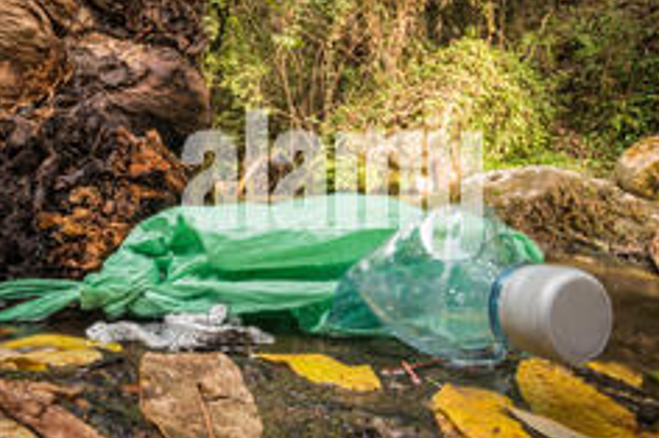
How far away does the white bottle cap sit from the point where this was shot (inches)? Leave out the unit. 6.2
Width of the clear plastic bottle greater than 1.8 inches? yes
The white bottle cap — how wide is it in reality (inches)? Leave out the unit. 1.3
